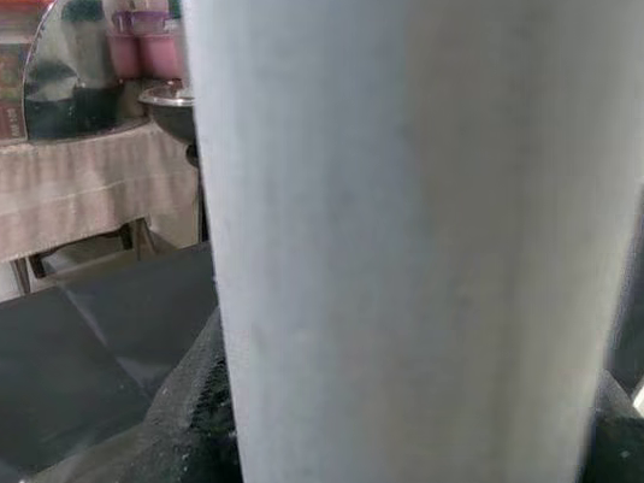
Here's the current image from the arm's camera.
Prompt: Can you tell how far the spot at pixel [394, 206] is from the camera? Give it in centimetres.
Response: approx. 4.4 cm

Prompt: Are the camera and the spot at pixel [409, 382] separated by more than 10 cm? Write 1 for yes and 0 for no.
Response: 0

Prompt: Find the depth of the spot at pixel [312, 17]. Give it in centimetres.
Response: approx. 3.9 cm

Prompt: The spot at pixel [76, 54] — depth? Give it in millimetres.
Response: approx. 632 mm

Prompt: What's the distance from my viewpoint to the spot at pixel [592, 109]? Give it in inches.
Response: approx. 1.6 in

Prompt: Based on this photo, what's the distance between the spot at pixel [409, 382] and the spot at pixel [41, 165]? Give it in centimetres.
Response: approx. 70.5 cm

